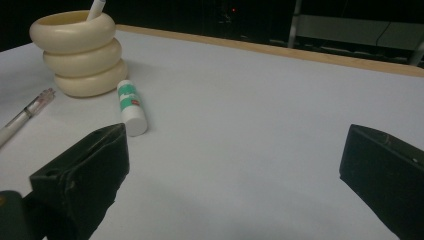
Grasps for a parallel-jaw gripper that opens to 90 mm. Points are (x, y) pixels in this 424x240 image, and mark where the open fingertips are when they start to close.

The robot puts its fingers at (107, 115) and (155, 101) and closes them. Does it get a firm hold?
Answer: Yes

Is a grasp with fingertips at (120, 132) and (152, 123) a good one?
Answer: Yes

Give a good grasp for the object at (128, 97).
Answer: [[113, 114], [150, 104]]

